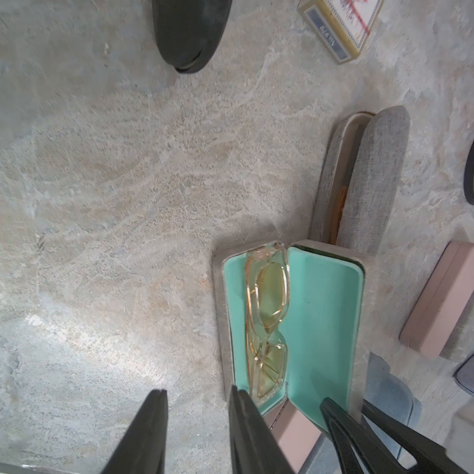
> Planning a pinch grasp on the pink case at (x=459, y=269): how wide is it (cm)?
~6.7 centimeters
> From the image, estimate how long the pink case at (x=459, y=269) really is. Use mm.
~159 millimeters
